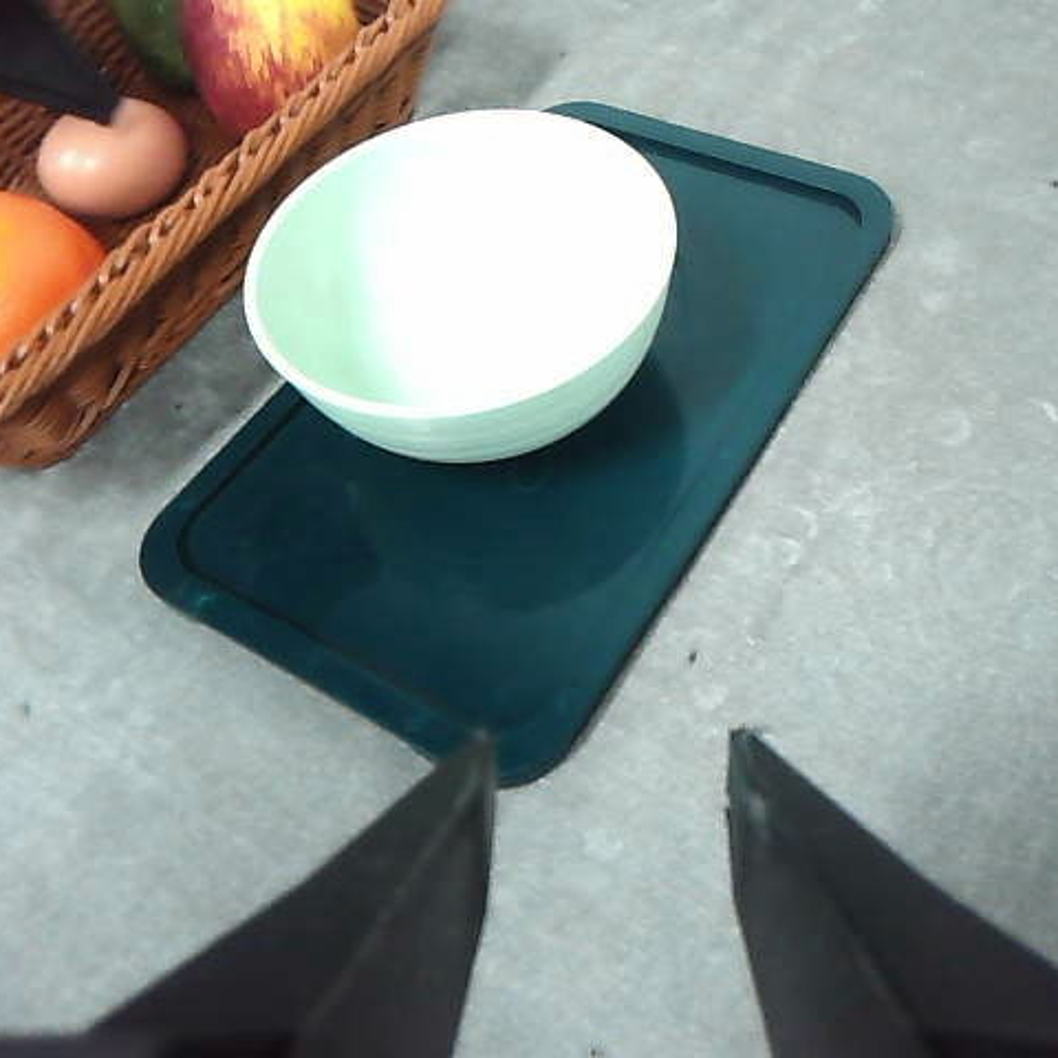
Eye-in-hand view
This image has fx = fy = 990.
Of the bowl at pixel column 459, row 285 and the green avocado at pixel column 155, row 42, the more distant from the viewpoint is the green avocado.
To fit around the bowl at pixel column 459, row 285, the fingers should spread 5.1 inches.
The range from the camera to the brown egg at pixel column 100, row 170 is 15.1 inches.
